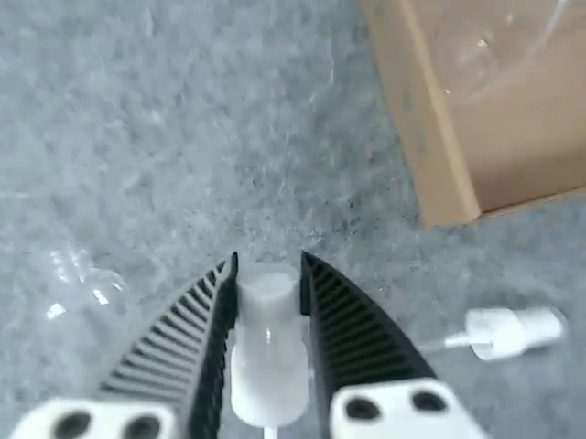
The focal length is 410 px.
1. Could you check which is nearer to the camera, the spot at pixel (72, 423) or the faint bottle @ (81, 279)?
the spot at pixel (72, 423)
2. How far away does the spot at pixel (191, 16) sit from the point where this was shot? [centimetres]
about 23.3 centimetres
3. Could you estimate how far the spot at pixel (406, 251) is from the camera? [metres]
about 0.212 metres
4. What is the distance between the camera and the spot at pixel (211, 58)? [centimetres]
about 22.8 centimetres
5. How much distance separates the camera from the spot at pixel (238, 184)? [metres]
about 0.217 metres
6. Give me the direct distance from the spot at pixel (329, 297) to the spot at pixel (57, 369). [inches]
about 6.3 inches
